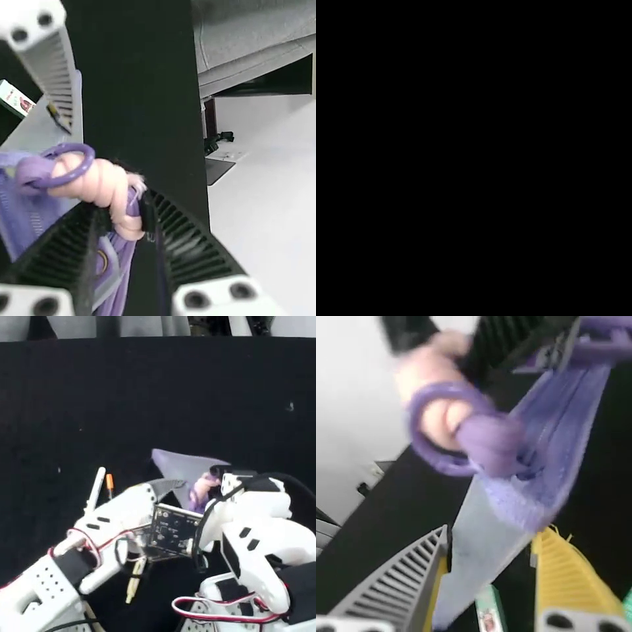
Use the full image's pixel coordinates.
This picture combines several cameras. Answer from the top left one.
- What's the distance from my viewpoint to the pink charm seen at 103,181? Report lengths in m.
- About 0.110 m
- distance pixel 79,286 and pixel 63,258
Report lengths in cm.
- About 1.2 cm
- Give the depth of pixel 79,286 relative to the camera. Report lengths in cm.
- About 8.3 cm
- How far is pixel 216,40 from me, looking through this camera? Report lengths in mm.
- About 684 mm
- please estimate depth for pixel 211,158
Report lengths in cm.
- About 166.6 cm
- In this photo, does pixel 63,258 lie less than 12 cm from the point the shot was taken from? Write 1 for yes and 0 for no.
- 1
